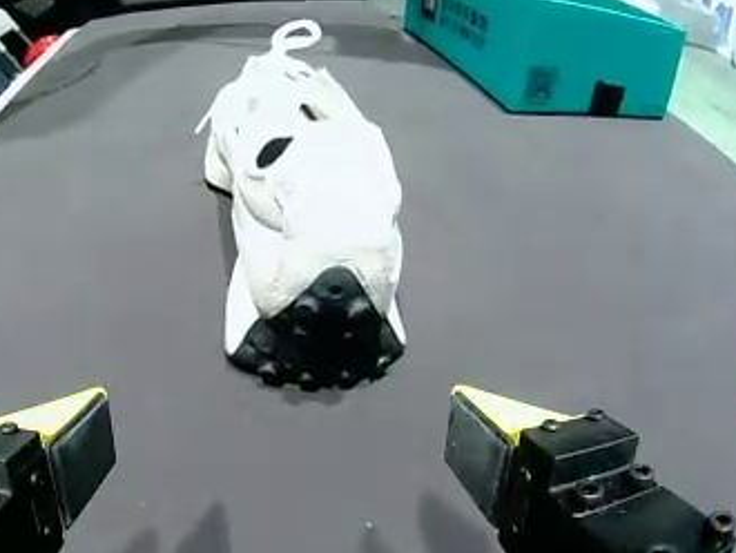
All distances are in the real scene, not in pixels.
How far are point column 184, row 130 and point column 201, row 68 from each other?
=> approximately 7.7 in
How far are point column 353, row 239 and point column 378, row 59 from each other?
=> approximately 20.2 in
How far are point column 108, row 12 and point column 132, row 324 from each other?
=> approximately 103.9 in
